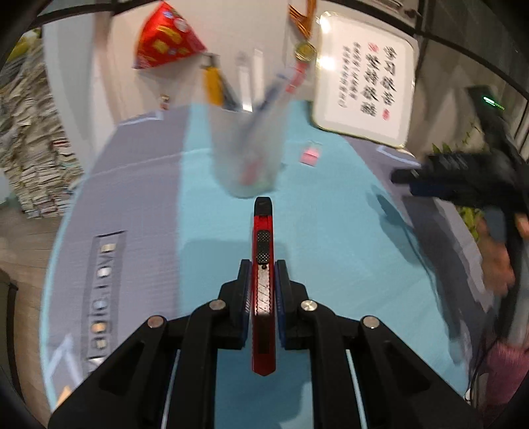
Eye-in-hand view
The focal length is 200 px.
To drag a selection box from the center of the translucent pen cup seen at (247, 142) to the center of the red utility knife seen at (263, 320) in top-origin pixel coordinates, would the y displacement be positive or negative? positive
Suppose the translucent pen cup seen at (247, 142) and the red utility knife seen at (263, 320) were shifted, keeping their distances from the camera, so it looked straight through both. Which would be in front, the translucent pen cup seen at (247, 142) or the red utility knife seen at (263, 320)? the red utility knife
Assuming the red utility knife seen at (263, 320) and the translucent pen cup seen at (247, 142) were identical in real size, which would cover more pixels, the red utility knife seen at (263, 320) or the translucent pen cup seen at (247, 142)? the red utility knife
